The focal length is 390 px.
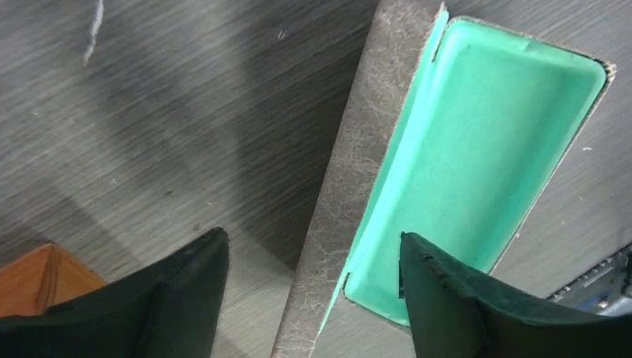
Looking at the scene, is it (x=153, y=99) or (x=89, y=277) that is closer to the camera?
(x=153, y=99)

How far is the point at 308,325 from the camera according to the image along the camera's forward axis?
154 millimetres

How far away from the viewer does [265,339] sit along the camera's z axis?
0.785 feet

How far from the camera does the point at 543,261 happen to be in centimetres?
33.2

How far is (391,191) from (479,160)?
0.043 metres

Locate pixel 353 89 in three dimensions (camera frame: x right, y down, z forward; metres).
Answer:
(0.011, -0.026, 0.115)

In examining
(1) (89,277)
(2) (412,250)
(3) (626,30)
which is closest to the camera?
(2) (412,250)

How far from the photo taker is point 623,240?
37.6 centimetres

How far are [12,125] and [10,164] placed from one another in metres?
0.015

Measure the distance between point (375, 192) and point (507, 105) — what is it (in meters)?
0.072

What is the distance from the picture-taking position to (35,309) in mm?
127

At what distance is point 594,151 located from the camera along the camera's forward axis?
0.272 meters

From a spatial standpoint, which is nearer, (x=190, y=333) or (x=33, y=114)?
(x=190, y=333)

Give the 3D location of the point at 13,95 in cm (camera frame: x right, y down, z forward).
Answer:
(-9.7, -2.7, 12.4)

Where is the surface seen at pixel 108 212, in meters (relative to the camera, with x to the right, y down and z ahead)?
(-0.084, 0.014, 0.157)

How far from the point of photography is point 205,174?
165 millimetres

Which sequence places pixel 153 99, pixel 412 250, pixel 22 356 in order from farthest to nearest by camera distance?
pixel 153 99, pixel 412 250, pixel 22 356

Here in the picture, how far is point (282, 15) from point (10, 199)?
119mm

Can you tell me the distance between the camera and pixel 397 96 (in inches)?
4.34

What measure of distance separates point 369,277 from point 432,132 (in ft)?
0.307

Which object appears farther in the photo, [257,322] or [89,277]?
[257,322]

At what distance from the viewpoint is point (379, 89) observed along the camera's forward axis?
0.112 m

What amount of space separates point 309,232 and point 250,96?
0.059 m
